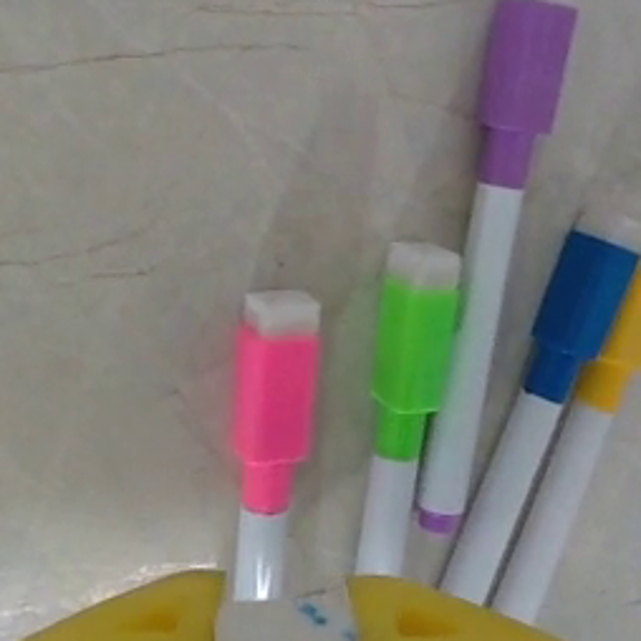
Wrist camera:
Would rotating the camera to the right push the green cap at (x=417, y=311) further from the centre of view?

no

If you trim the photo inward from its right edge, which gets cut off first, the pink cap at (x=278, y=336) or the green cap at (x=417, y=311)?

the green cap

